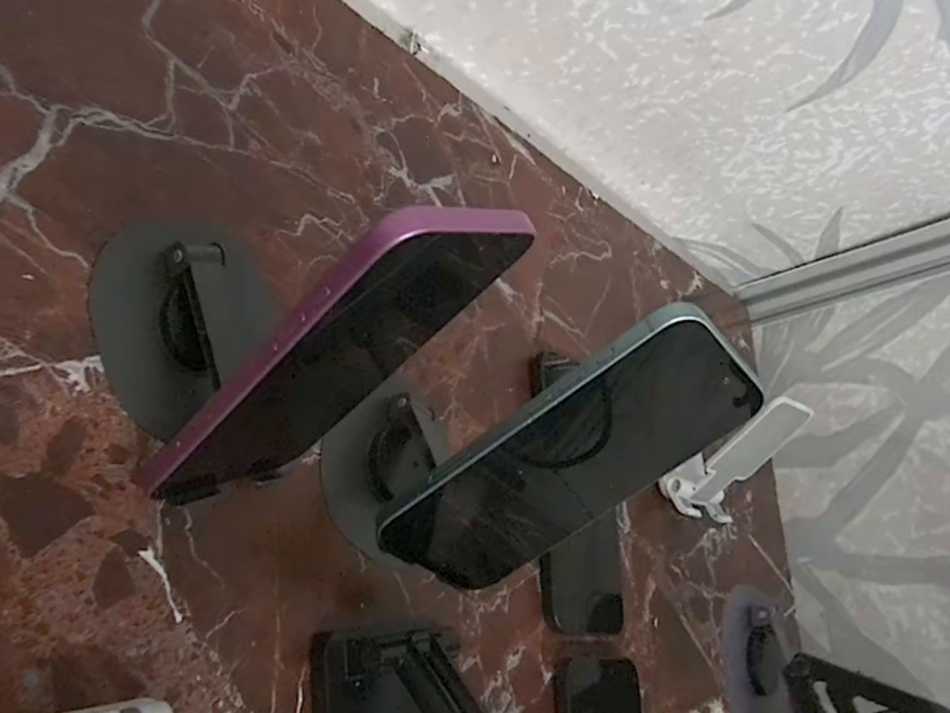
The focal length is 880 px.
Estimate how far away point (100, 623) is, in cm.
28.2
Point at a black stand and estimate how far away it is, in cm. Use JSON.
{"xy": [184, 308], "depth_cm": 33.4}
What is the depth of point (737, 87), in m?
0.614
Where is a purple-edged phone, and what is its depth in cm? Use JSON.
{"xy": [427, 258], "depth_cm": 24.5}
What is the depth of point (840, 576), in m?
0.775
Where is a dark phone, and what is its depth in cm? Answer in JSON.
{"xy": [663, 395], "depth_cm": 31.7}
